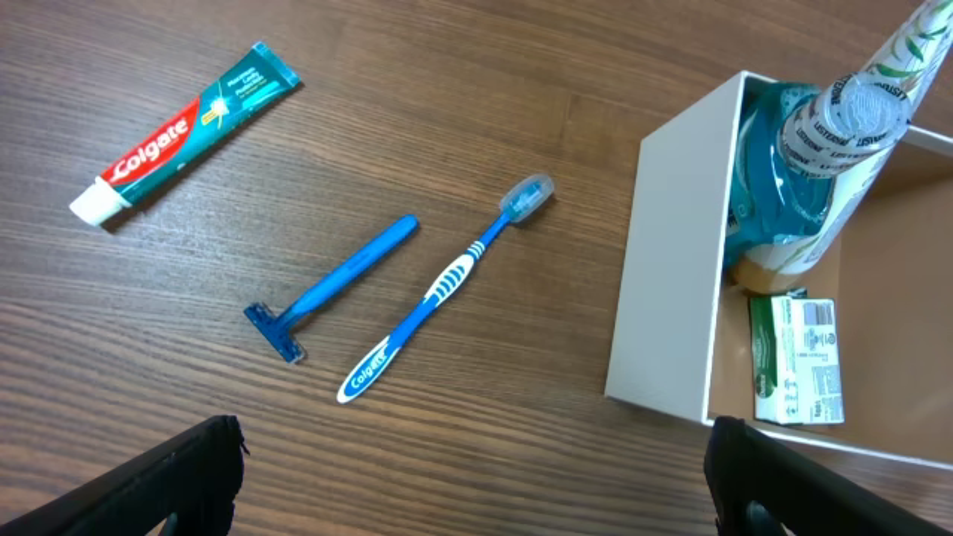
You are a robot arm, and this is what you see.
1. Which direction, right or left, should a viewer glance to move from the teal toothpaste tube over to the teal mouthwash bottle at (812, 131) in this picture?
Right
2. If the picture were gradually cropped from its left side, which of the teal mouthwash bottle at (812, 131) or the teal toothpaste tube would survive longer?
The teal mouthwash bottle
